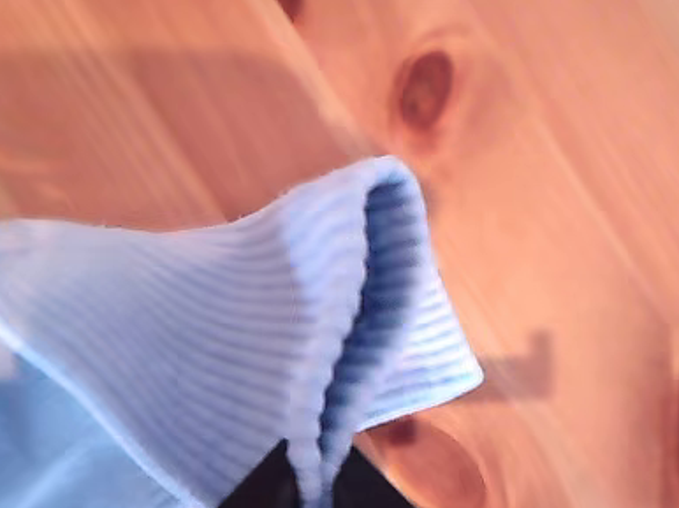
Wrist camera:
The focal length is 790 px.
**Question:** What depth does the camera see the cuff seen at 345,384 at (millimeters)?
**Answer:** 123 mm

**Question:** depth from camera for the spot at 321,134
Report lengths in millimeters.
**Answer:** 228 mm

**Question:** Camera-to-spot at 25,148 range (millimeters)?
**Answer:** 217 mm

**Question:** Which has the larger distance to the camera, the spot at 565,20 or the spot at 236,320?
**Answer:** the spot at 565,20

**Question:** How far off is the spot at 583,120 from whoever took this picture (millimeters)?
**Answer:** 239 mm

**Question:** Tell me the distance between the camera and the spot at 403,79. Report lengths in millimeters.
**Answer:** 233 mm

**Question:** How far is it from the cuff seen at 345,384 over to the spot at 321,134 (millimeters)?
**Answer:** 118 mm

**Question:** Judging from the image, how far is the spot at 403,79 from the spot at 600,470 (millimeters)?
**Answer:** 126 mm

